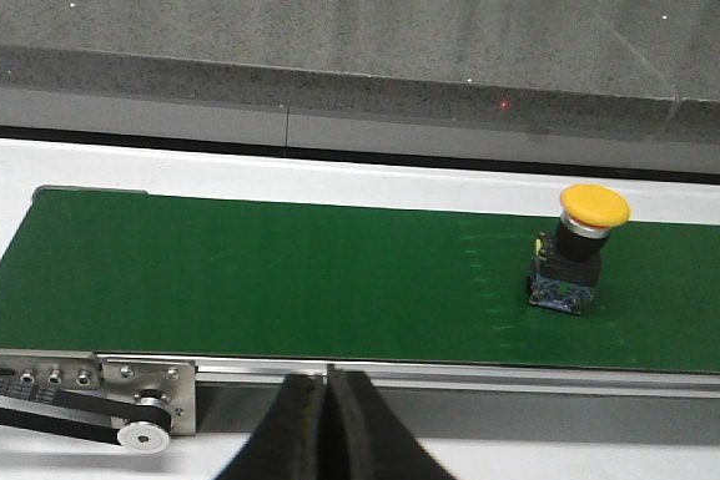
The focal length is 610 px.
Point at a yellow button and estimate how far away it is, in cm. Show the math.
Pixel: (599, 206)
Opposite edges: (563, 206), (628, 206)
Apparent size = 628 - 563 = 65 px
Real size ~ 3.6 cm
Depth = focal length * real size / apparent size = 610 * 3.6 / 65 = 33.8 cm
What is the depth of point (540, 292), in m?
0.383
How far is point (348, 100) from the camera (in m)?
0.591
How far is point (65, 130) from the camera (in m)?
0.617
